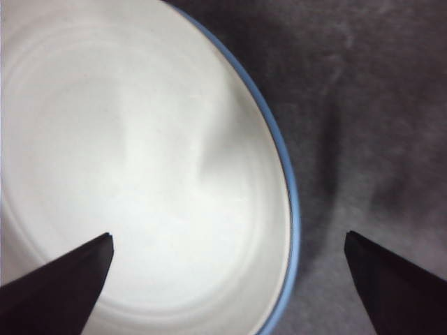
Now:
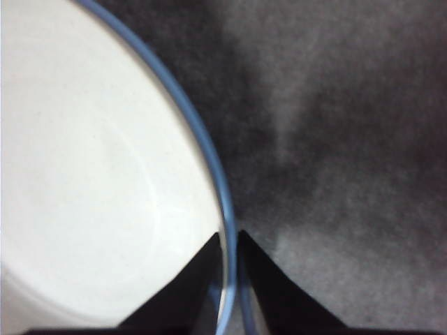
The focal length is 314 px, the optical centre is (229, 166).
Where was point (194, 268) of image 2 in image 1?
on the gripper
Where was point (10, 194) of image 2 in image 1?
out of view
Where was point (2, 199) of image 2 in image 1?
out of view
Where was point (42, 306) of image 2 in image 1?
out of view
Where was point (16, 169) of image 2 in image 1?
out of view
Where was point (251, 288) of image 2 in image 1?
on the gripper
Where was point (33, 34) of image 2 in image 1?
out of view
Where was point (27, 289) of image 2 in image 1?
out of view
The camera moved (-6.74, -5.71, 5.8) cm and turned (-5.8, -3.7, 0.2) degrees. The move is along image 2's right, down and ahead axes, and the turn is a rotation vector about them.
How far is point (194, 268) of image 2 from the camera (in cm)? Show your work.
Same point in image 1: it moves with the camera, so can't triangulate
Estimated depth ≈ 9.2 cm
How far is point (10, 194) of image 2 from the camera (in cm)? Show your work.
Same point in image 1: out of view, so can't triangulate
Estimated depth ≈ 18.2 cm
